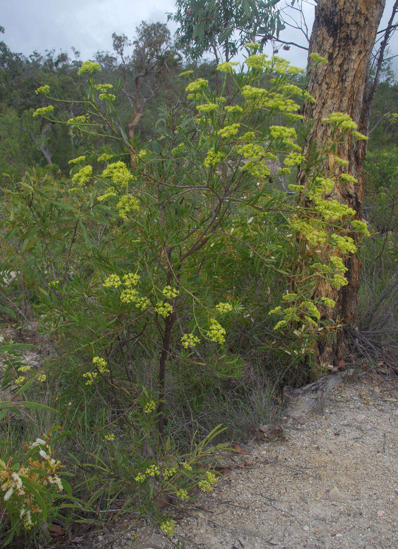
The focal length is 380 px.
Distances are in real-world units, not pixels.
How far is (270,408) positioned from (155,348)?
0.90 metres

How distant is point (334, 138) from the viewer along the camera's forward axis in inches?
92.9

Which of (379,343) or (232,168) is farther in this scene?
(379,343)

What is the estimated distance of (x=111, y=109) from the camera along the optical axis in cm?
154

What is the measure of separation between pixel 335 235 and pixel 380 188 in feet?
10.8

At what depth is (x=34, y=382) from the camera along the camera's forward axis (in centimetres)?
233

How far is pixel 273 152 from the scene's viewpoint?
4.95 ft

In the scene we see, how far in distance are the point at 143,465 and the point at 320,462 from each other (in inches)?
38.9

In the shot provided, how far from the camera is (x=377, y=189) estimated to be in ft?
14.4

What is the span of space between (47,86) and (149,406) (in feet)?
4.64

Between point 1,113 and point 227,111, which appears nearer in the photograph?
point 227,111

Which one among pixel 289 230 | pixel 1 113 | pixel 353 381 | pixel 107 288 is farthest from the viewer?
pixel 1 113

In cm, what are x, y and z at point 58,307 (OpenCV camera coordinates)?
(-70, 17, 192)

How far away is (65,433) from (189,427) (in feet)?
3.59

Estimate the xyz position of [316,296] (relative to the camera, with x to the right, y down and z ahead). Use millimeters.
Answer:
(801, 152, 2615)

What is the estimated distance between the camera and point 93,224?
13.6 feet

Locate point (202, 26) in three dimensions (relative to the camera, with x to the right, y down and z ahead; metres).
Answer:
(0.08, -5.99, 9.32)

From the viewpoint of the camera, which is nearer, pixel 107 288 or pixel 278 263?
pixel 107 288

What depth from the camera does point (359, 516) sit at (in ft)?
5.67

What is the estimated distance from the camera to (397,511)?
5.73ft

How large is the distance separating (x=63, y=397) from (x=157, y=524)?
3.35 ft

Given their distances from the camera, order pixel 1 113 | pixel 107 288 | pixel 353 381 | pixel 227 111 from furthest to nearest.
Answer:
pixel 1 113 → pixel 353 381 → pixel 107 288 → pixel 227 111

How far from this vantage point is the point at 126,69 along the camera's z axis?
20.9 meters
